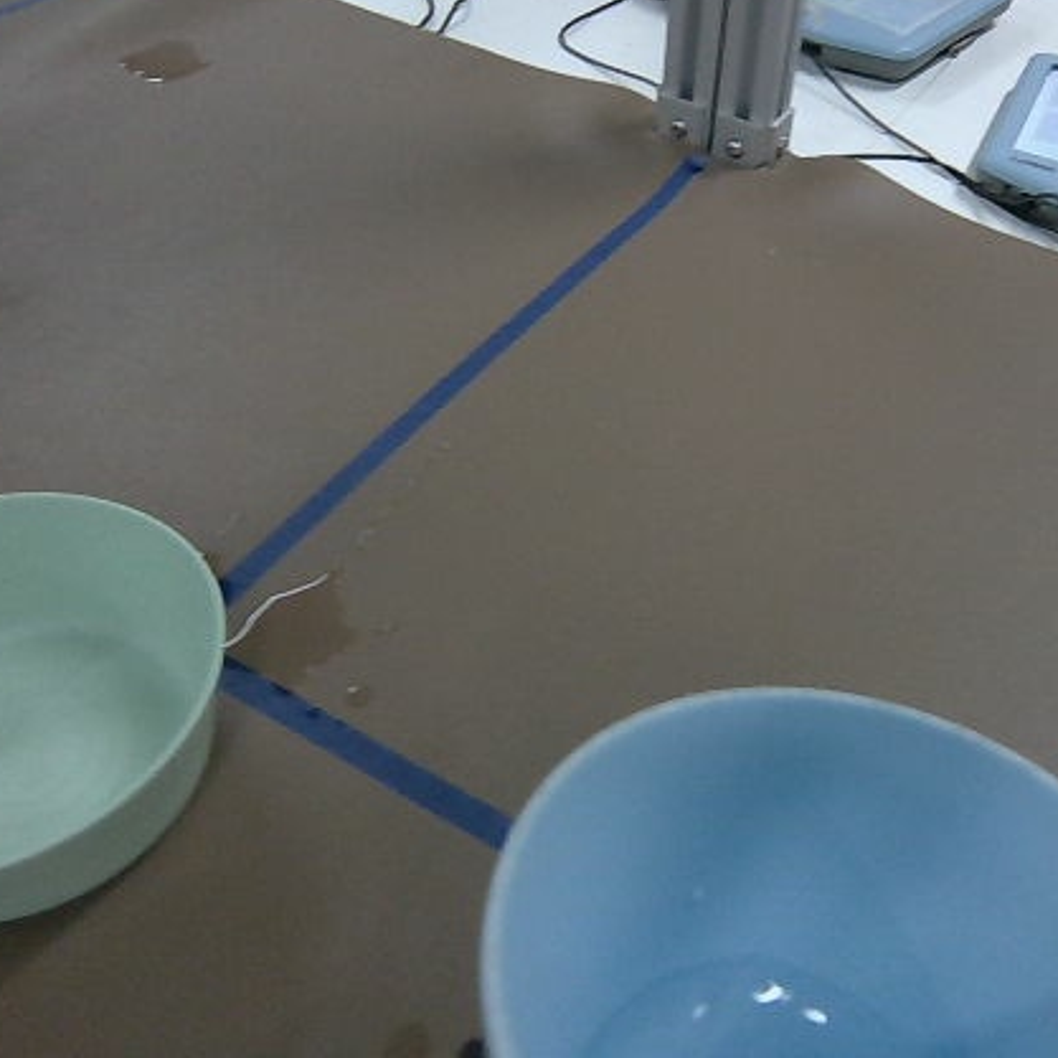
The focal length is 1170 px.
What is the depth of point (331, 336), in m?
0.479
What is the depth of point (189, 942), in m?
0.297
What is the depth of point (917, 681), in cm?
38.1
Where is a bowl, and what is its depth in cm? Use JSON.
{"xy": [52, 625], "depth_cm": 35.4}
